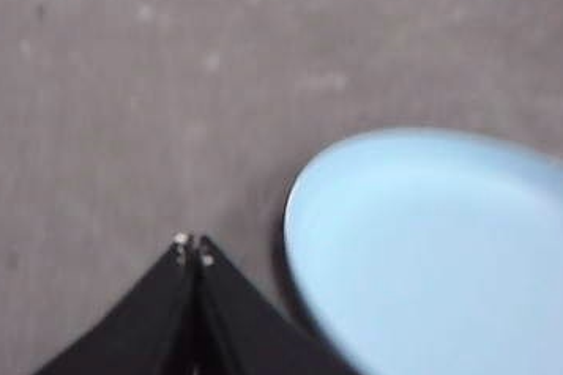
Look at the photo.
the plate at (x=466, y=274) along-axis offset from fingertips: 176 mm.
Fingers up or down in cam image for the plate at (x=466, y=274): Down.
the plate at (x=466, y=274) sideways correction: Right by 128 mm.
